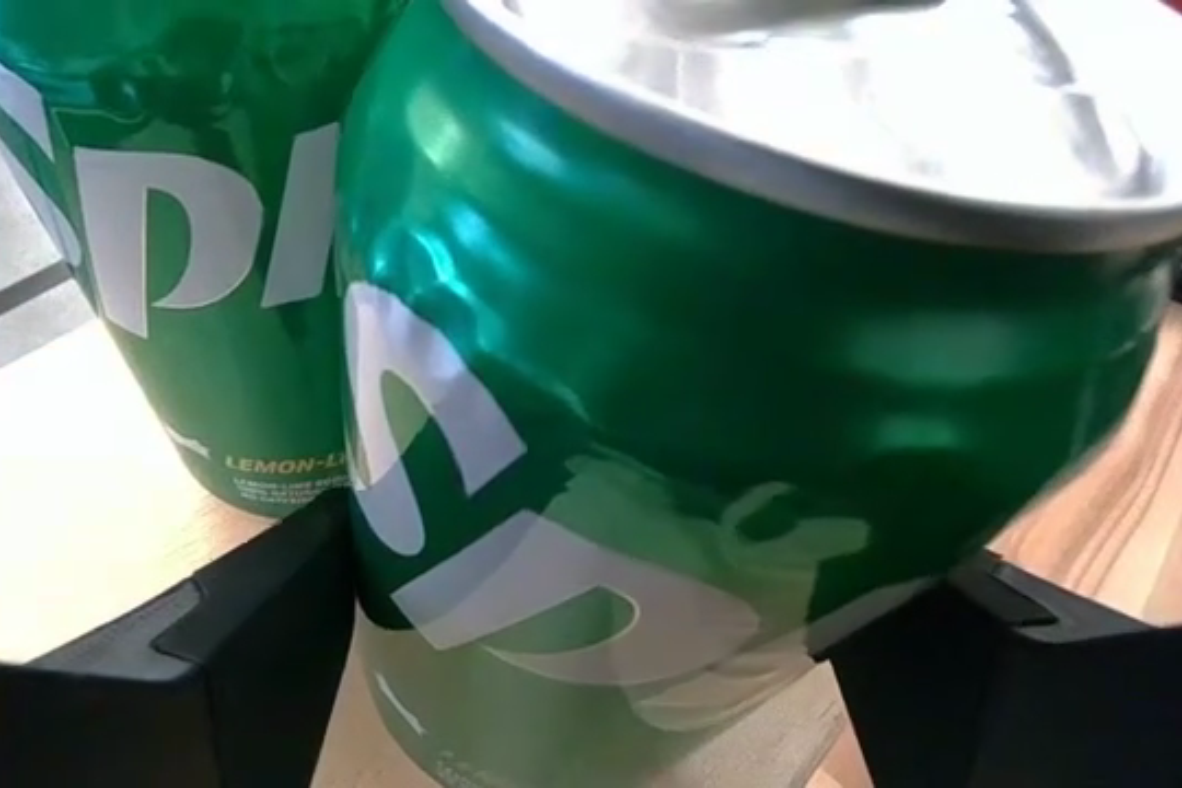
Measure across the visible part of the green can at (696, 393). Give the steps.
Physical size ≈ 7.0 cm
Opposite edges: (349, 393), (1134, 393)
Size in pixels = 1134 - 349 = 785 px
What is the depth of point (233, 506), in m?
0.15
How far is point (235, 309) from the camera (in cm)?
9.8
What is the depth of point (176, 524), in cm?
15.5
